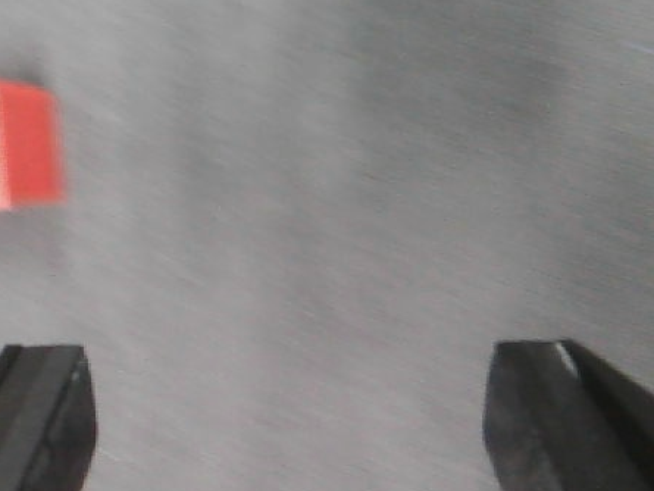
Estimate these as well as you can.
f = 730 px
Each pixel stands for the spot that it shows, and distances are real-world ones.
The straight-line distance between the spot at pixel <426, 293> and the spot at pixel <210, 272> is 66 mm.
The photo places the spot at pixel <197, 212> at a depth of 225 mm.
The camera's distance to the spot at pixel <237, 290> comes out to 225 mm.
The photo places the spot at pixel <96, 24> at a depth of 223 mm.
